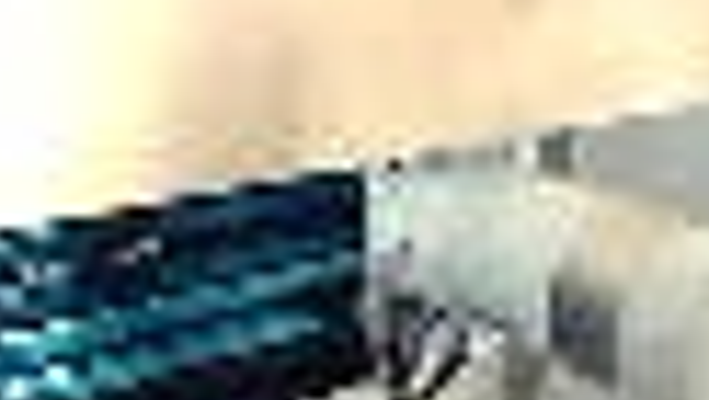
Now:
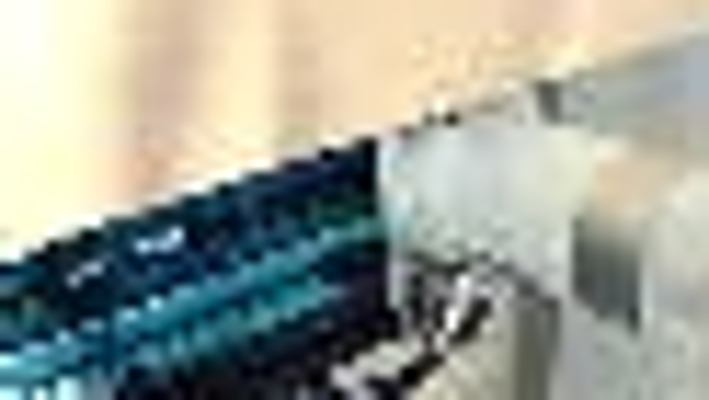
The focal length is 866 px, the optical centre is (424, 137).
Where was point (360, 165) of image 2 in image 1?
[347, 196]
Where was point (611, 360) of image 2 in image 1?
out of view
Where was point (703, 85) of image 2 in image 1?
[702, 155]
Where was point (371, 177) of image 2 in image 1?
[357, 209]
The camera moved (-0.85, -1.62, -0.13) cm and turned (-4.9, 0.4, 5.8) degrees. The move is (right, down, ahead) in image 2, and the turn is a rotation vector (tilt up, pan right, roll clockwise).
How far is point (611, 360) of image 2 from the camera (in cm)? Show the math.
In image 1: out of view, so can't triangulate
Estimated depth: about 164.8 cm
